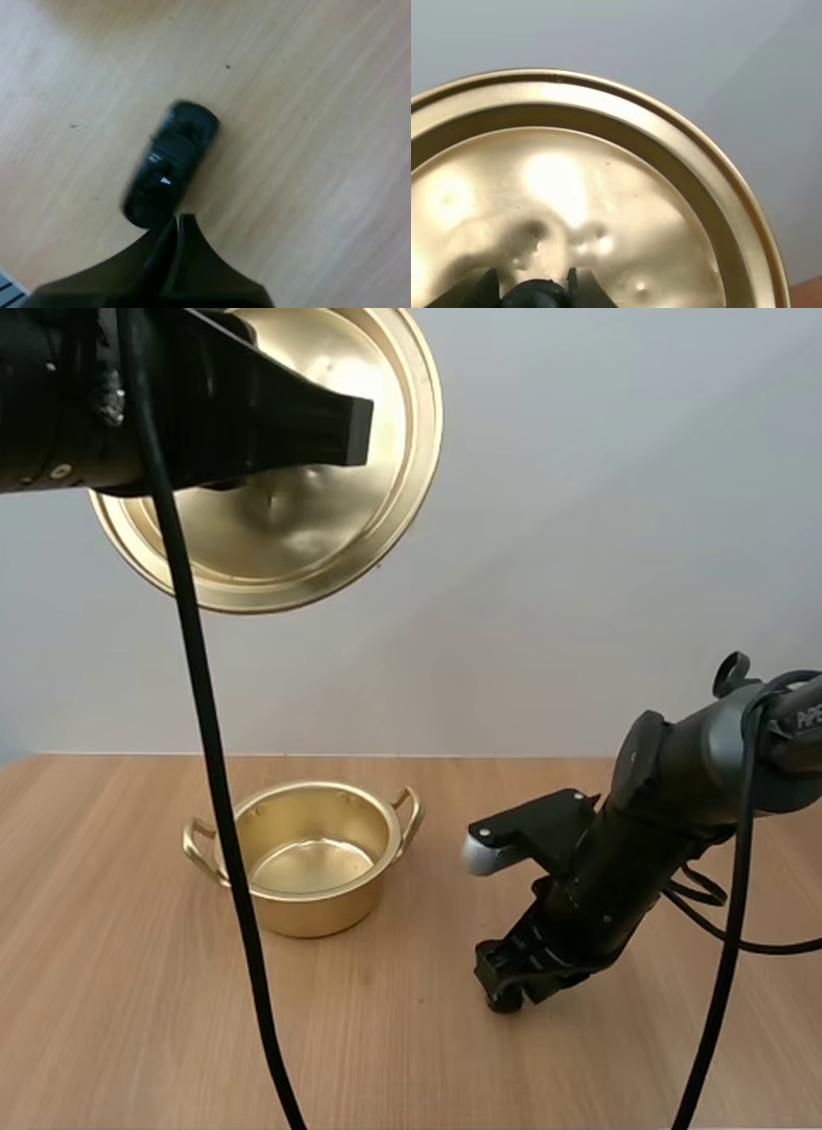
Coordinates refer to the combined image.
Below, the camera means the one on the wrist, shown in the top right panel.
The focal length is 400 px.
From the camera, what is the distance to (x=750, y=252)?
0.487 ft

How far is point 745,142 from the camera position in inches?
23.83

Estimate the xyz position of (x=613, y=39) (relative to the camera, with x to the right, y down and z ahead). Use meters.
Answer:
(-0.004, -0.132, 0.475)

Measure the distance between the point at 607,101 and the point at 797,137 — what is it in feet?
1.850

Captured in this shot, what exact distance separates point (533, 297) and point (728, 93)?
19.82 inches

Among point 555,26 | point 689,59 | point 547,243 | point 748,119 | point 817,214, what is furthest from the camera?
point 817,214

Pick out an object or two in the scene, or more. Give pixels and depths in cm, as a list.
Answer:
- lid (581, 196): 15.3 cm

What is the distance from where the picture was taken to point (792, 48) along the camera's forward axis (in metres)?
0.596

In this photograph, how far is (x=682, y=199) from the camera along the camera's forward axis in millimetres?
159

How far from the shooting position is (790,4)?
0.573m

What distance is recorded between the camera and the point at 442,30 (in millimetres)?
392

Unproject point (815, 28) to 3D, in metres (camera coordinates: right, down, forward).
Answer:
(0.277, -0.175, 0.603)

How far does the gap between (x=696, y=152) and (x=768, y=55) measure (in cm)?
47.7

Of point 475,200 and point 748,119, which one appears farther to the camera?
point 748,119

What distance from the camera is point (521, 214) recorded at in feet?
0.481

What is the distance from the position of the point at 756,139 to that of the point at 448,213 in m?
0.543

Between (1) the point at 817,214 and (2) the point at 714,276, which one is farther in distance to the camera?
(1) the point at 817,214

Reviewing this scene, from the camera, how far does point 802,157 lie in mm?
666
